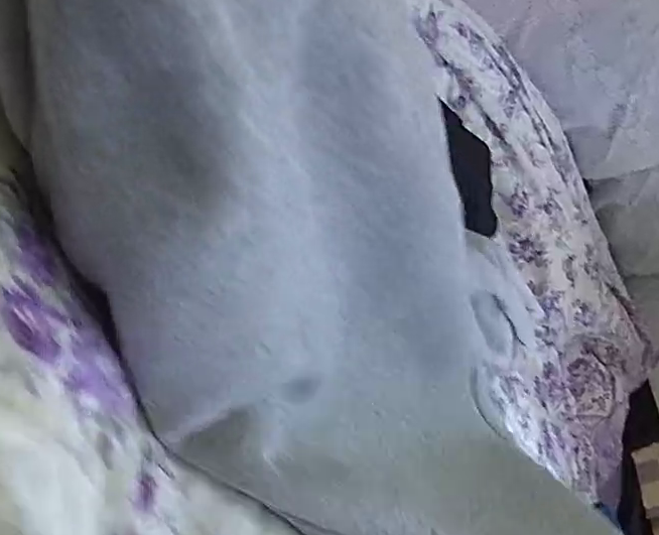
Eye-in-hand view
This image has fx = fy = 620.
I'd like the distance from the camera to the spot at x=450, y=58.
730 millimetres
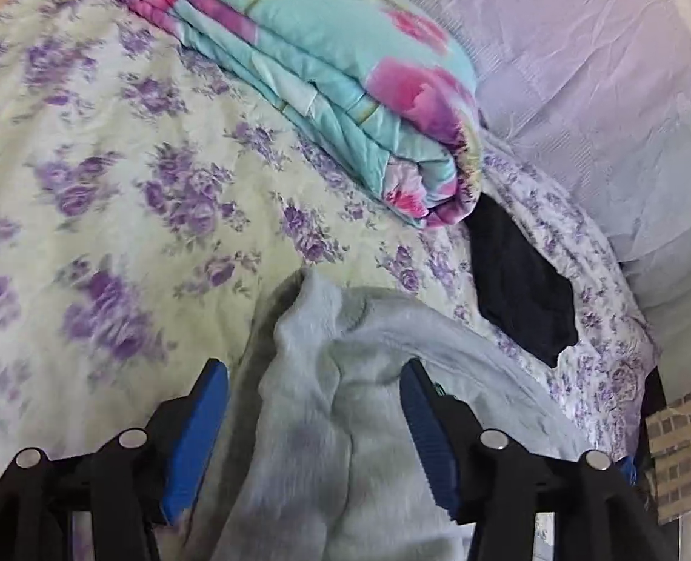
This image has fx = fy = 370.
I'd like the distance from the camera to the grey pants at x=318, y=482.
145 millimetres
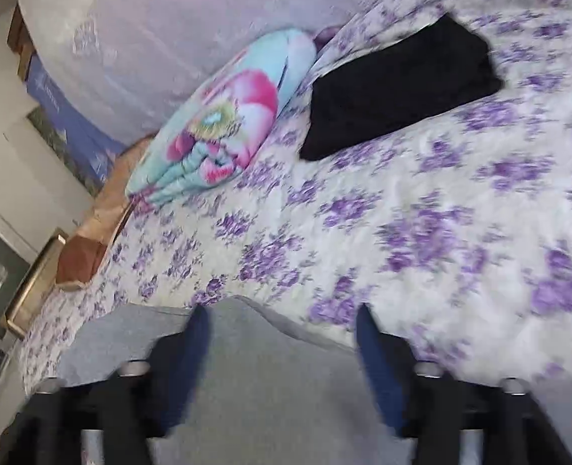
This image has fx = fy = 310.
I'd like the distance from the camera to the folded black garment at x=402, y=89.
343 millimetres
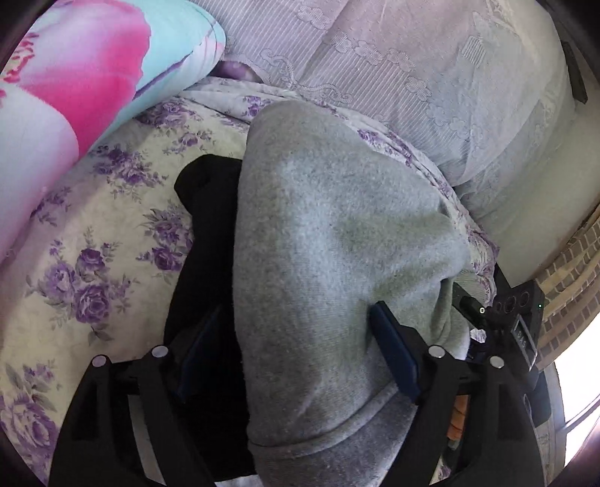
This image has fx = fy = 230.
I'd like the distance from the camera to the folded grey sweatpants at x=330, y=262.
92 millimetres
